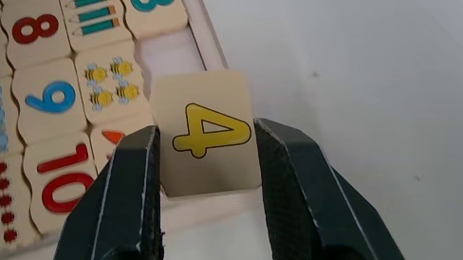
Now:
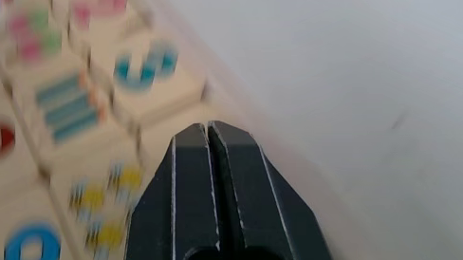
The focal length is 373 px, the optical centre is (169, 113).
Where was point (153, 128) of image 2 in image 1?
[147, 38]
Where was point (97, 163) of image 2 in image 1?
[106, 53]
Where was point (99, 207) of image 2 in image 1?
[102, 79]
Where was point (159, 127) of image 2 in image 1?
[152, 38]
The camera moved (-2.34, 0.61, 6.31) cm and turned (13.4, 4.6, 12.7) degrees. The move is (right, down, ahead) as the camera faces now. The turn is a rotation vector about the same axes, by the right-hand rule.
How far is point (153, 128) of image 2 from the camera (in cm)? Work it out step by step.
Match in image 1: (147, 38)
Lens distortion: small
With the camera's turn undone = (147, 38) rotated by (-13.4, -4.6, -12.7) degrees = (111, 135)
Disparity in x = 111 − 153 = -42 px
Pixels from centre = 111 − 169 = -58 px
Depth = (focal length × move right − pixels from centre × move ahead) ÷ disparity = (373 × (-2.34) − (-58) × 6.31) ÷ (-42) = (-872.82 − (-365.98)) ÷ (-42) = -506.84 ÷ (-42) = 12.1 cm
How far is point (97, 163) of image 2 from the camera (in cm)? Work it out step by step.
Match in image 1: (106, 53)
Lens distortion: small
With the camera's turn undone = (106, 53) rotated by (-13.4, -4.6, -12.7) degrees = (73, 159)
Disparity in x = 73 − 97 = -24 px
Pixels from centre = 73 − 169 = -96 px
Depth = (focal length × move right − pixels from centre × move ahead) ÷ disparity = (373 × (-2.34) − (-96) × 6.31) ÷ (-24) = (-872.82 − (-605.76)) ÷ (-24) = -267.06 ÷ (-24) = 11.1 cm
